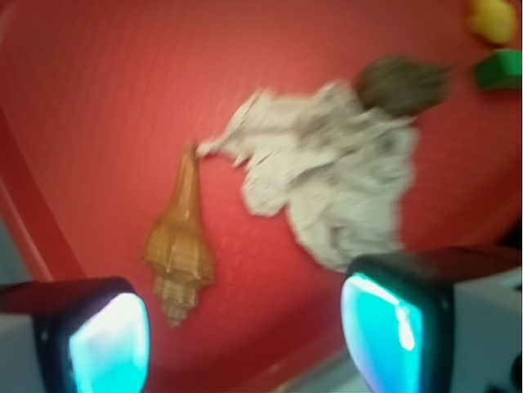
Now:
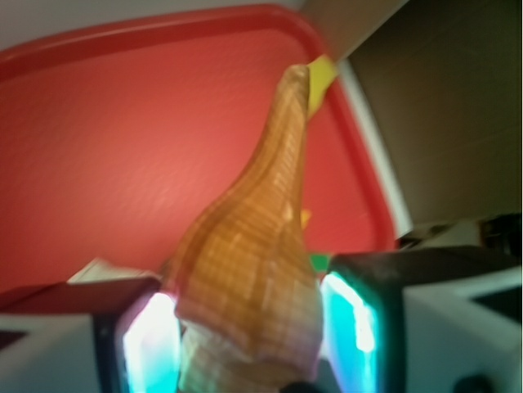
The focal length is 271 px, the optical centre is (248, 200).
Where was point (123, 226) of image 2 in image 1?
[303, 56]
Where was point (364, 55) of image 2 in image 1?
out of view
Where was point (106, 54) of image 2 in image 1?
out of view
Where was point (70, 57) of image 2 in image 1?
out of view
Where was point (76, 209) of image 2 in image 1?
[235, 43]
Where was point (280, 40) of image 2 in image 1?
out of view
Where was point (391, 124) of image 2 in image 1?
out of view
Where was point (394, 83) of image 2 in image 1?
out of view
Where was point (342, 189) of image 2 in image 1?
out of view
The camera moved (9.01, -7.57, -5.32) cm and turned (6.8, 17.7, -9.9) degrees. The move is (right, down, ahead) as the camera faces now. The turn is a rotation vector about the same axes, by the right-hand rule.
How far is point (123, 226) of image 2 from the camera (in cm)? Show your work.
In image 1: (303, 56)
Lens distortion: small
Corrected for the turn = (303, 56) rotated by (-6.8, -17.7, 9.9) degrees = (238, 102)
Shift in y = 102 - 226 = -124 px
Pixels from centre = 102 - 200 = -98 px
Depth = (focal length * move down - pixels from centre * move ahead) / shift = (271 * (-7.57) - (-98) * (-5.32)) / (-124) = (-2051.47 - 521.36) / (-124) = -2572.83 / (-124) = 20.7 cm
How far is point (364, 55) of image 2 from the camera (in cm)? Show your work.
In image 1: out of view, so can't triangulate
Depth by eye ~ 27.1 cm
